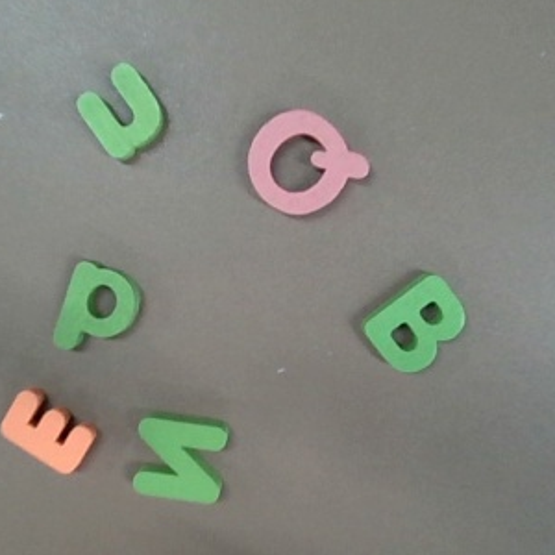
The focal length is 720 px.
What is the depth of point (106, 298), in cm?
25.5
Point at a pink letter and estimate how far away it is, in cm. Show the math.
Location: (339, 165)
Edge pixels: (263, 127), (335, 199)
Span in pixels = √((335 - 263)² + (199 - 127)²) = 102 px
Actual span ≈ 3.3 cm
Depth = focal length × actual span / span in pixels = 720 × 3.3 / 102 = 23.3 cm
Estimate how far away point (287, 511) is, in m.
0.27
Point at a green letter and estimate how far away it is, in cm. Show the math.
Location: (430, 315)
Edge pixels: (380, 355), (456, 296)
Span in pixels = √((456 - 380)² + (355 - 296)²) = 96 px
Actual span ≈ 3.2 cm
Depth = focal length × actual span / span in pixels = 720 × 3.2 / 96 = 24.0 cm
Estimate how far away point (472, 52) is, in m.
0.23
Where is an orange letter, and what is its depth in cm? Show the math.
Location: (39, 435)
Edge pixels: (12, 407), (85, 454)
Span in pixels = √((85 - 12)² + (454 - 407)²) = 87 px
Actual span ≈ 3.1 cm
Depth = focal length × actual span / span in pixels = 720 × 3.1 / 87 = 25.7 cm
